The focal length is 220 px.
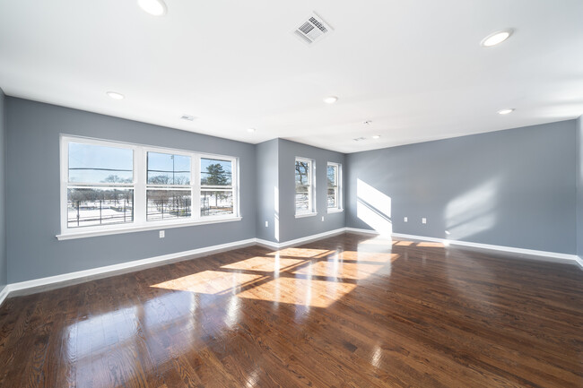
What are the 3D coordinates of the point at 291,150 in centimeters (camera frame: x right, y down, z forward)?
(1, -103, 511)

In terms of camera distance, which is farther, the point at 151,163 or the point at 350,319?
the point at 151,163

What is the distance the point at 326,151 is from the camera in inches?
245

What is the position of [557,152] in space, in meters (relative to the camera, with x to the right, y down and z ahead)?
(4.78, -0.74, 3.91)

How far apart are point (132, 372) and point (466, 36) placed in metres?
3.50

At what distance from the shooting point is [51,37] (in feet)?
5.57

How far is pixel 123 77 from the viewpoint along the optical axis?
2.30 m

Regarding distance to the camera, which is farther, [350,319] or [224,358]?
[350,319]

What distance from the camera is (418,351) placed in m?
1.68

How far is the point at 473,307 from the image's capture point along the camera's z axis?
2305 mm

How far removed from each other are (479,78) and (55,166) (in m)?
5.37

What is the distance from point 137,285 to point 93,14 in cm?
290

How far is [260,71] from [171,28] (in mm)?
820

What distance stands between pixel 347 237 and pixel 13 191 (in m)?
6.03

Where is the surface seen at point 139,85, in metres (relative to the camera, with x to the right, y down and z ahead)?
(-1.73, -1.23, 2.47)

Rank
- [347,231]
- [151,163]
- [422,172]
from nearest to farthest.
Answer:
[151,163], [422,172], [347,231]

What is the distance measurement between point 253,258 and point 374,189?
160 inches

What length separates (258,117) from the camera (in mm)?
3533

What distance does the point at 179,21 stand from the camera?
1561 mm

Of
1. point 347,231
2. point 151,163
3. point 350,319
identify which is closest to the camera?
point 350,319

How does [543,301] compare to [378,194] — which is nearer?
[543,301]

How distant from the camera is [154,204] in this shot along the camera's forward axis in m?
3.91

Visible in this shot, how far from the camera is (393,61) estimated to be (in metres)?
2.03
